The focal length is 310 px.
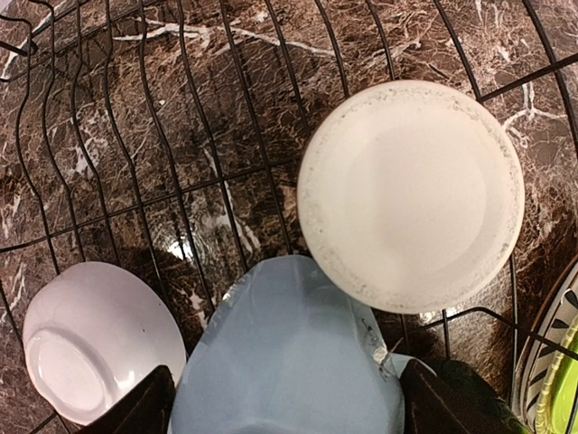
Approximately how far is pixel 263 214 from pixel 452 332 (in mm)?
156

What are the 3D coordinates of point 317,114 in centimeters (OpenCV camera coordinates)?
(2.2, -6.3, 18.2)

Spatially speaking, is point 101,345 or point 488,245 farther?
point 101,345

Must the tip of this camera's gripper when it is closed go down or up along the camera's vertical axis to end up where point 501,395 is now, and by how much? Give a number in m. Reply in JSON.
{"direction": "down", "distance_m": 0.097}

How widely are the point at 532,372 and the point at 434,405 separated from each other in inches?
6.88

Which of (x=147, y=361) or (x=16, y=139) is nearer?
(x=147, y=361)

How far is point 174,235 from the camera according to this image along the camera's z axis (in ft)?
0.630

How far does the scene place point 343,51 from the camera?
17.8cm

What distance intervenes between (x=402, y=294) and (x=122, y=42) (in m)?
0.240

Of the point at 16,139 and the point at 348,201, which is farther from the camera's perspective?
the point at 16,139

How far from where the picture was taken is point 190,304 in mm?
195

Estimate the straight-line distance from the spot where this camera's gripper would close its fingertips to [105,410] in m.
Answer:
0.110

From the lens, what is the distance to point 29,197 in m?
0.198

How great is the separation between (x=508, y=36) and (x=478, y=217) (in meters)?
0.215

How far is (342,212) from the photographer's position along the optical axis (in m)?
0.080

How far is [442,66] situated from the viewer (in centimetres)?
17.5

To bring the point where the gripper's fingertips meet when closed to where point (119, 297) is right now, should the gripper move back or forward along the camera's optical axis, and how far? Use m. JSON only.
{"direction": "forward", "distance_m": 0.053}

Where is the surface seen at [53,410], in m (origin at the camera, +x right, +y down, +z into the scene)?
(-0.232, 0.195, 0.213)

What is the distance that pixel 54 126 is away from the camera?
0.631 ft

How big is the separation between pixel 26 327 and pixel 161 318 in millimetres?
85

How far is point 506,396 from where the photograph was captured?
186 millimetres

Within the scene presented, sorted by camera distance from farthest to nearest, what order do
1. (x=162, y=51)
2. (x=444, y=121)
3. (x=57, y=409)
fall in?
1. (x=162, y=51)
2. (x=57, y=409)
3. (x=444, y=121)

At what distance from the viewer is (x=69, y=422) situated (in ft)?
0.699

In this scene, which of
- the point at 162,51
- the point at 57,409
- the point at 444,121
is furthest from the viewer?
the point at 162,51

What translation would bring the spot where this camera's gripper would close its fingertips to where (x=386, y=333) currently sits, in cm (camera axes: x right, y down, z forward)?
(6.8, 2.2, 9.6)

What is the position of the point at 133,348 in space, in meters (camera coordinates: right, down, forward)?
(-0.074, 0.065, 0.133)

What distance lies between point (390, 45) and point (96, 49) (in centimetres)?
21.8
